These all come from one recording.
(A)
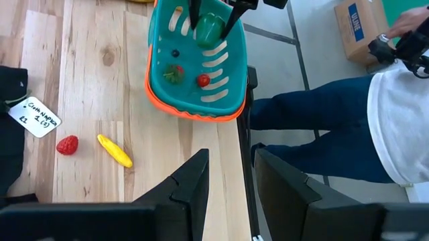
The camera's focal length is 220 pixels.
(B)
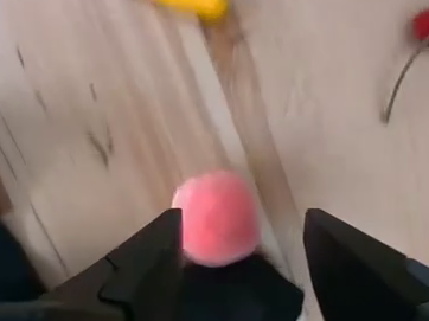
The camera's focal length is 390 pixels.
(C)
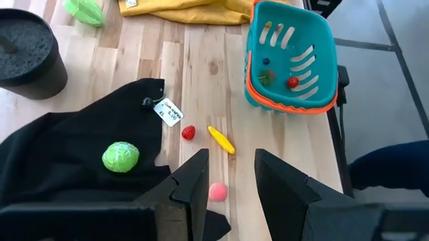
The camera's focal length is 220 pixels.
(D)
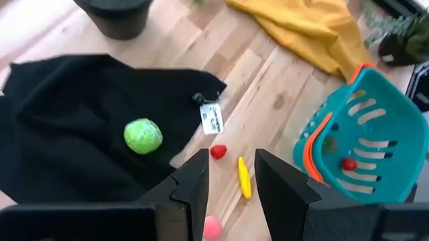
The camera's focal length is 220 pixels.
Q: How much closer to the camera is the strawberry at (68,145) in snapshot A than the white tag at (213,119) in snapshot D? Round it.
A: 8 cm
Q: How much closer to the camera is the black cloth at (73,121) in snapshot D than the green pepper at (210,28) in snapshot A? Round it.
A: 5 cm
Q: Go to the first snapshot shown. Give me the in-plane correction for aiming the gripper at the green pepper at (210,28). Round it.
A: left by 2 cm / up by 8 cm
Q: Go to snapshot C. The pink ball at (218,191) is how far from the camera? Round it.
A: 36 cm
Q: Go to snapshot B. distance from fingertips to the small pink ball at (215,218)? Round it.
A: 3 cm
